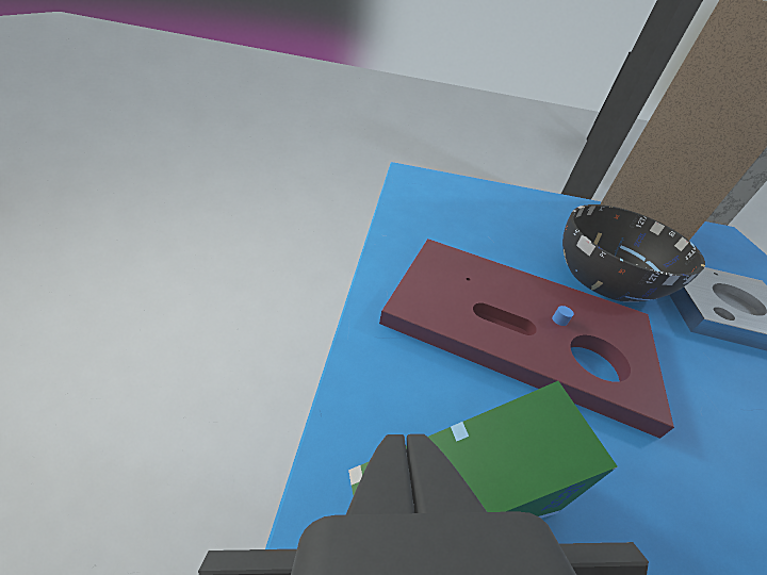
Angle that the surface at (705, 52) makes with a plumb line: 0 degrees
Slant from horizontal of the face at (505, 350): 0 degrees
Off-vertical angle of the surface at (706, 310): 89 degrees
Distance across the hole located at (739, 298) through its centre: 47 mm
